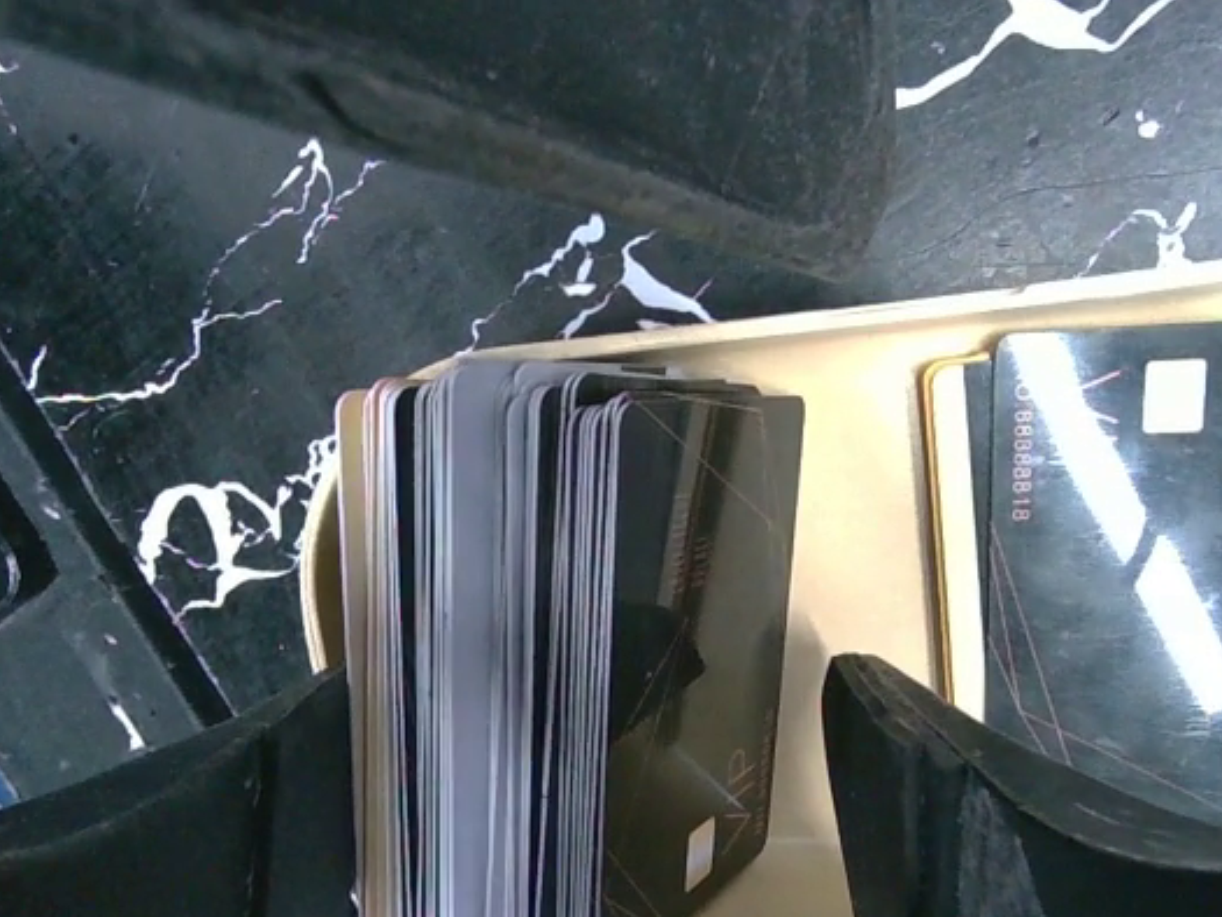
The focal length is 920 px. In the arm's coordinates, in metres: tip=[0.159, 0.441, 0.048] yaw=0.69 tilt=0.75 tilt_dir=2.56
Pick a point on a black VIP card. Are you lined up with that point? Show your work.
Black VIP card: at (1178, 468)
Where the gripper would land if lowered vertically: (606, 667)
Gap right in the picture ≈ 0.087 m
Gap up in the picture ≈ 0.033 m
Picture right, in the arm's axes = (cos(yaw), sin(yaw)) = (cos(0.69), sin(0.69)) = (0.771, 0.637)
Picture up, in the arm's axes = (-sin(yaw), cos(yaw)) = (-0.637, 0.771)
Move = gap right × picture right + gap up × picture up = 0.087 × (0.771, 0.637) + 0.033 × (-0.637, 0.771) = (0.046, 0.081) m
Goal = tip + move = (0.159, 0.441) + (0.046, 0.081) = (0.205, 0.522) m
Length of the move = √(0.046² + 0.081²) = 0.093 m
Lined up (within 0.02 m)? 0.093 ≥ 0.02, so no
